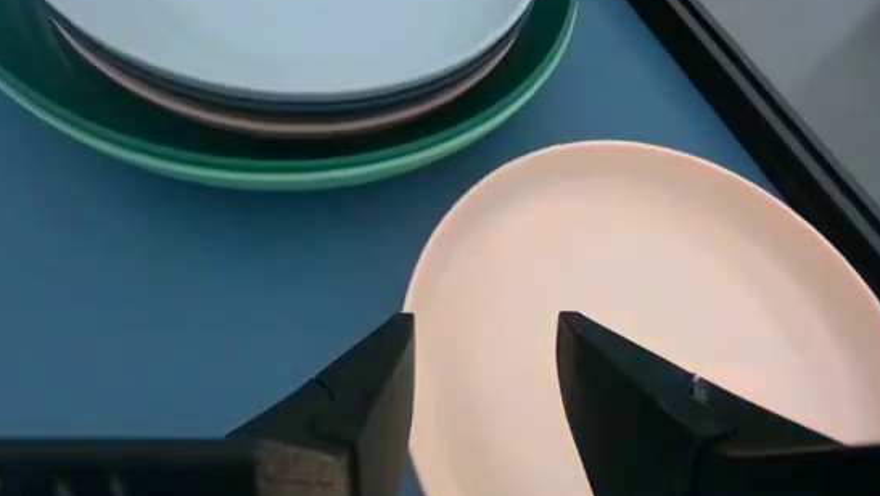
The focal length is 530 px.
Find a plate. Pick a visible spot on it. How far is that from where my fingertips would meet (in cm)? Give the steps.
Where the fingertips would meet: pixel (482, 334), depth ~ 10.9 cm
Plate: pixel (308, 24), depth ~ 21.8 cm
Ahead = object depth - fingertip depth = 21.8 - 10.9 = 10.9 cm
Right of the fingertips ~ -6.2 cm
Down from the fingertips ~ -11.0 cm
Total distance = sqrt(ahead**2 + right**2 + down**2) = sqrt(10.9**2 + (-6.2)**2 + (-11.0)**2) = 16.7 cm
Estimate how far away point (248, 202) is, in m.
0.201
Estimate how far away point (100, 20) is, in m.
0.180
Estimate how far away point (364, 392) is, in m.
0.070
